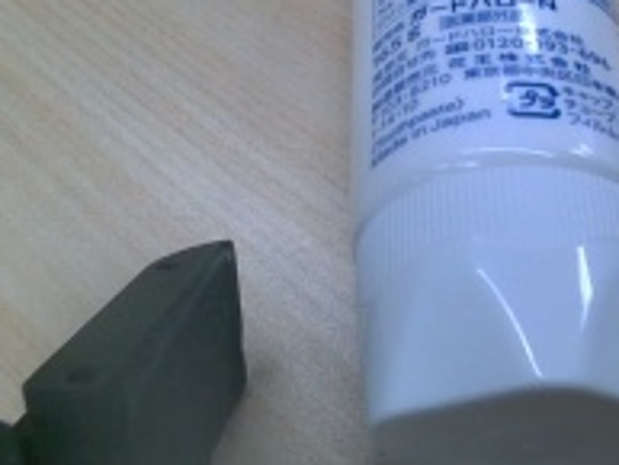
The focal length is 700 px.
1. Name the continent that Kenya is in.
Africa
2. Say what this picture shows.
It shows a close view of a white toothpaste tube on a pale wood-grain surface, with a dark gripper finger at the lower left.
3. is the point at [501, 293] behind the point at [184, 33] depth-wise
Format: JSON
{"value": false}
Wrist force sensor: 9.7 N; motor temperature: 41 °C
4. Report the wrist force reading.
The wrist force sensor reads 9.7 N.
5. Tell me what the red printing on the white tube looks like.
The printing on the tube is blue, not red, and it is mostly Japanese text.
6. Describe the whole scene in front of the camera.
A white tube with blue Japanese printing and a white ribbed cap lies on a light wood-grain surface, running off the right side of the view. At the lower left is a dark, angular gripper finger. The rest of the surface in view is bare.
